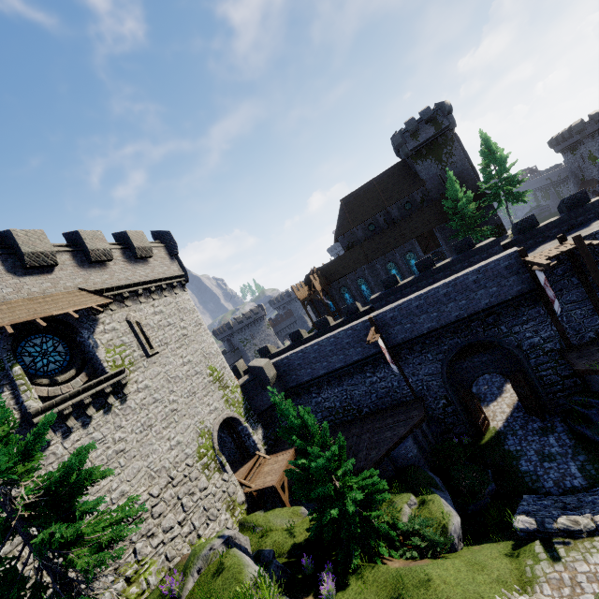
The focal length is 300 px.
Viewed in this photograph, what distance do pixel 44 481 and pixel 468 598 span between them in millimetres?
12908

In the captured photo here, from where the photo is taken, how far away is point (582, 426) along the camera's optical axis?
16.8 m

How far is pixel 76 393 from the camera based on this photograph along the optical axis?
12.9 meters

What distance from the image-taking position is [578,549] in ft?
33.6

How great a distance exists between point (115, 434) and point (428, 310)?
1924 centimetres

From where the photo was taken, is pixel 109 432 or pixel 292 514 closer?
pixel 109 432

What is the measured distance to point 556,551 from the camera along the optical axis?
34.4 feet

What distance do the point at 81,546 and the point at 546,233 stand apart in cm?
2826

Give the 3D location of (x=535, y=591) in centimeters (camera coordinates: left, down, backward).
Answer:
(-766, 948, -971)

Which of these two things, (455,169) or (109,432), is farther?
(455,169)

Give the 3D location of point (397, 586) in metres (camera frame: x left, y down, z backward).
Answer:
(-3.28, 9.63, -10.05)

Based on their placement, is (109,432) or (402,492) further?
(402,492)

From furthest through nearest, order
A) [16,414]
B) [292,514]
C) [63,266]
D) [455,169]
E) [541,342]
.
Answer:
[455,169] → [541,342] → [292,514] → [63,266] → [16,414]

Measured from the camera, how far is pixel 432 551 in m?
11.6

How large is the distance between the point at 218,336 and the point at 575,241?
73315mm

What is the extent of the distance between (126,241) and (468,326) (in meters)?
22.9

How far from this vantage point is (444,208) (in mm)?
38188

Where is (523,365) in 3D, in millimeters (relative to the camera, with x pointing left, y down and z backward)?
(-14524, 4275, -19406)

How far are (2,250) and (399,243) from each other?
41246mm

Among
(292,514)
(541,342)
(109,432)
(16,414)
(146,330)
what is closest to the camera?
(16,414)

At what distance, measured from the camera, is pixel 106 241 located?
677 inches

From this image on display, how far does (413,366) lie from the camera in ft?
71.7

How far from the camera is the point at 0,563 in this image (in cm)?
754
